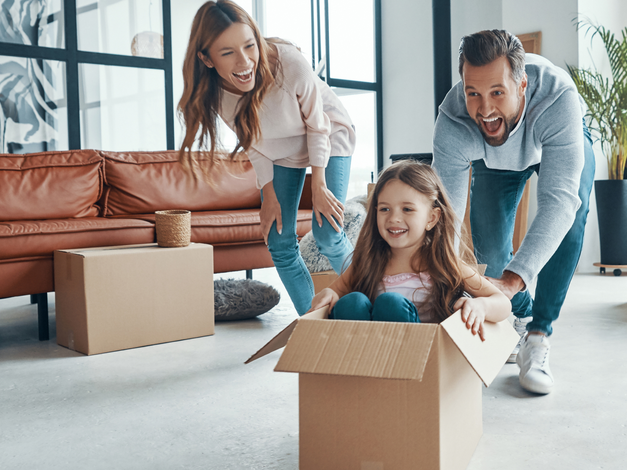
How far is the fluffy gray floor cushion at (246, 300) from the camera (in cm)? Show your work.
Edge pixels: (214, 300), (279, 298)
Real span ≈ 27.0 cm
Apparent span = √((279 - 214)² + (300 - 298)²) = 65 px
Focal length ≈ 660 px
Depth = focal length × real span / apparent span = 660 × 27.0 / 65 = 274.2 cm
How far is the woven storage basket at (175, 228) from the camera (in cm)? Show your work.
Edge pixels: (173, 209), (173, 247)
Real span ≈ 13.6 cm
Apparent span = 247 - 209 = 38 px
Depth = focal length × real span / apparent span = 660 × 13.6 / 38 = 236.2 cm
